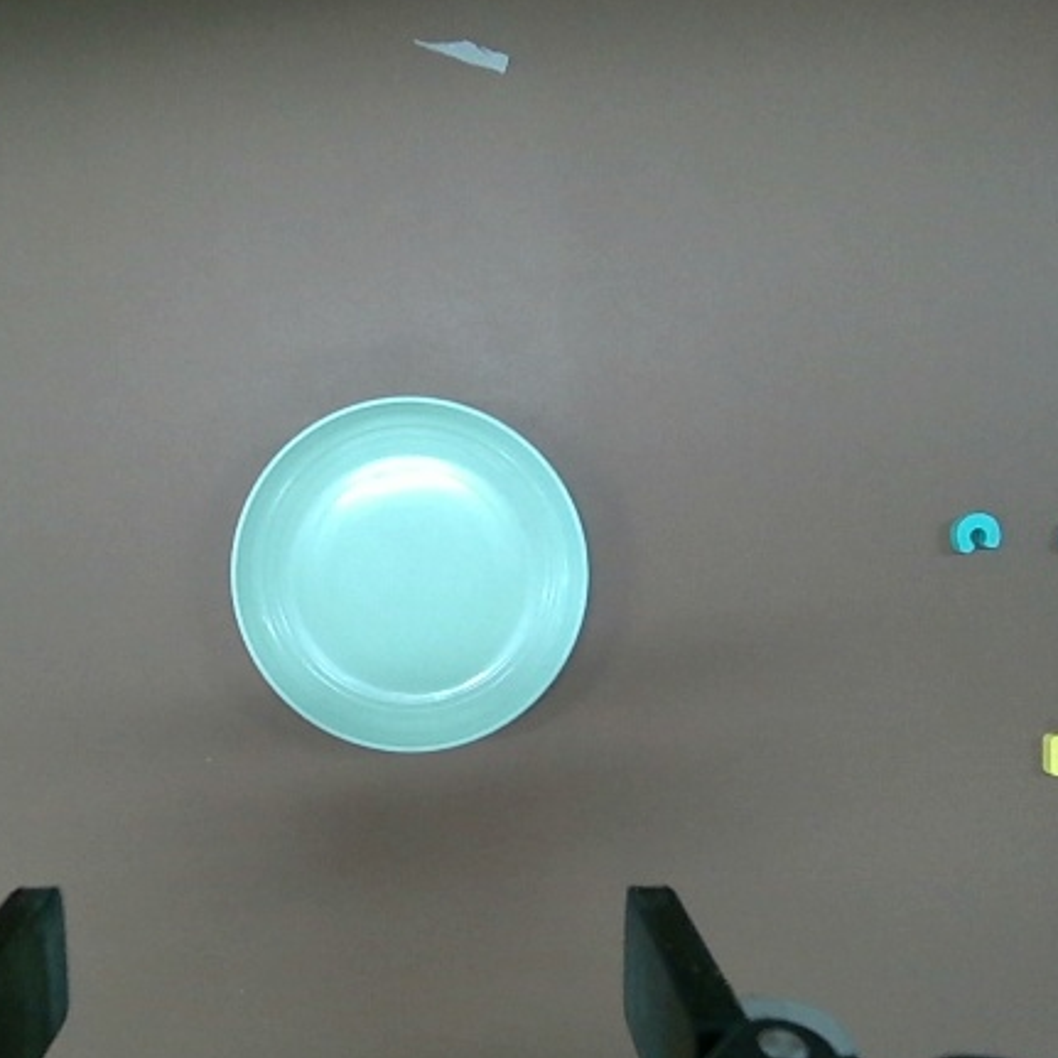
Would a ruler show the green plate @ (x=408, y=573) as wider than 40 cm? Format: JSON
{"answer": false}
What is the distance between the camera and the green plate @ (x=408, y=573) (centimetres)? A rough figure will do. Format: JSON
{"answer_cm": 54}
